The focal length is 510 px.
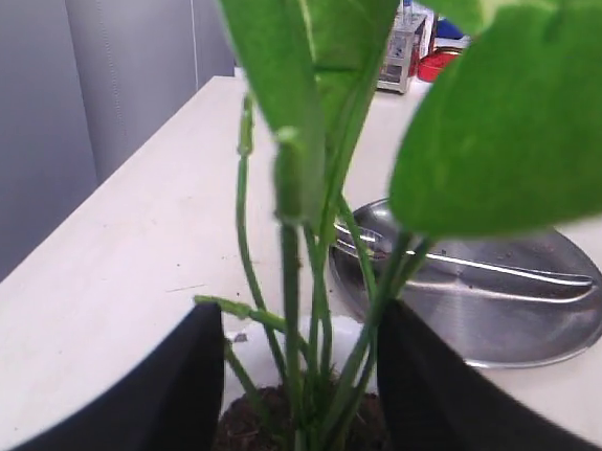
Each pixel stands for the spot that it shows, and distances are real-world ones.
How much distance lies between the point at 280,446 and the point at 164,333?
6.07 inches

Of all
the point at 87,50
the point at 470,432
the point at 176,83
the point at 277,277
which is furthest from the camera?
the point at 176,83

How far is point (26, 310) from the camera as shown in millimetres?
367

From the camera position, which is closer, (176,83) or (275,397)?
(275,397)

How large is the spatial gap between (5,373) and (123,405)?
0.977 ft

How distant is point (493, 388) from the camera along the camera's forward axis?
8.1 cm

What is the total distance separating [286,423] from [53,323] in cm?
20.8

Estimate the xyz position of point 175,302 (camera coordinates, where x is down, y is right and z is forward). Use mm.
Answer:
(56, -91, 377)

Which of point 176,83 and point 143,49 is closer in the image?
point 143,49

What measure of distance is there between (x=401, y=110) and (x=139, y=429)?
2.222 feet

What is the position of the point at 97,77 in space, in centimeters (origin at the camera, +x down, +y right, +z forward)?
(-30.2, -41.6, 104.6)

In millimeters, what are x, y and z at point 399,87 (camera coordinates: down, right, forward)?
(-199, 142, 740)

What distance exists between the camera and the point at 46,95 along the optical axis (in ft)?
2.774

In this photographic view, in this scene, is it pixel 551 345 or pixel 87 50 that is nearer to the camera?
pixel 551 345

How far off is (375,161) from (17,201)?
58.9 centimetres

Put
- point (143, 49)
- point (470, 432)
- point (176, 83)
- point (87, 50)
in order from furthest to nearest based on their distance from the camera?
point (176, 83) > point (143, 49) > point (87, 50) > point (470, 432)

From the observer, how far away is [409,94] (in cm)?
75.0

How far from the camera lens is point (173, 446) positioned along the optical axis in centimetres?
7.8

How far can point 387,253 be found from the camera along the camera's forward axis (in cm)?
41.2

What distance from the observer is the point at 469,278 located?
1.327 ft

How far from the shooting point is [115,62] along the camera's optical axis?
111.5 cm

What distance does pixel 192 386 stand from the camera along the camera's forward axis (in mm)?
90

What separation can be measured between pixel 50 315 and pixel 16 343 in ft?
0.095
